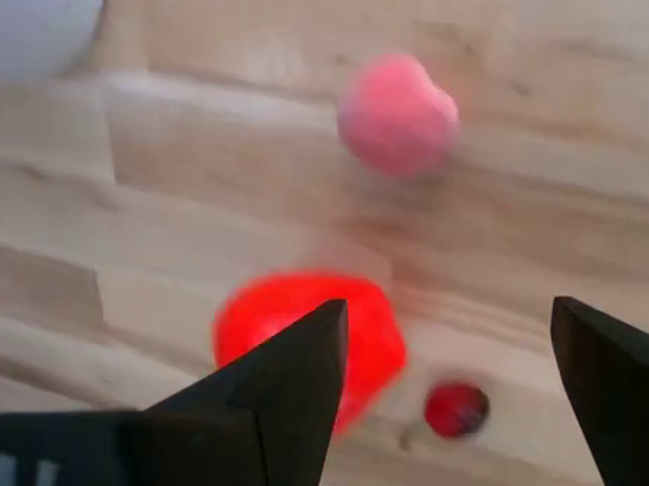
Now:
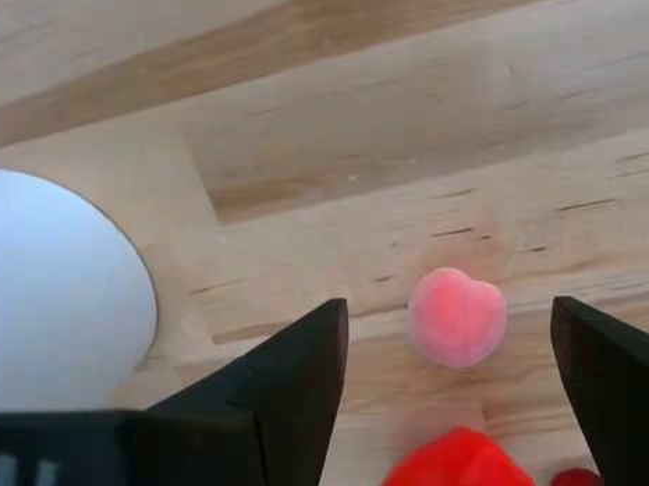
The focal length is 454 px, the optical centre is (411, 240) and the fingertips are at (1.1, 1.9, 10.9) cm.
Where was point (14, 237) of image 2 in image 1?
out of view
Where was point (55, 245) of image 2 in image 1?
out of view
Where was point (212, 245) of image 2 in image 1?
out of view
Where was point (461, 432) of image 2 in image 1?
[363, 283]
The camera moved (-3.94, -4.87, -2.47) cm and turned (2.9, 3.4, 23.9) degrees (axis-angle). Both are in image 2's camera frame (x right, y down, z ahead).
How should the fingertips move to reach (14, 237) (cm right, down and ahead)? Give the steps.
Match in image 1: out of view, so can't triangulate
Depth by eye ≈ 15.1 cm
Right of the camera ≈ -13.4 cm
Down from the camera ≈ -0.1 cm
From the fingertips = (right, down, depth) - fingertips = (-13.4, -0.1, 15.1) - (1.1, 1.9, 10.9) = (-14.5, -2.0, 4.2) cm
Between the fingers? no
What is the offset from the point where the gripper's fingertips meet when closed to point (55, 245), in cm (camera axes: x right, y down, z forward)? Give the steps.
Match in image 1: out of view, so can't triangulate
Depth by eye ≈ 15.4 cm
Right of the camera ≈ -12.3 cm
Down from the camera ≈ 0.2 cm
From the fingertips = (right, down, depth) - fingertips = (-12.3, 0.2, 15.4) - (1.1, 1.9, 10.9) = (-13.4, -1.7, 4.5) cm
Between the fingers? no
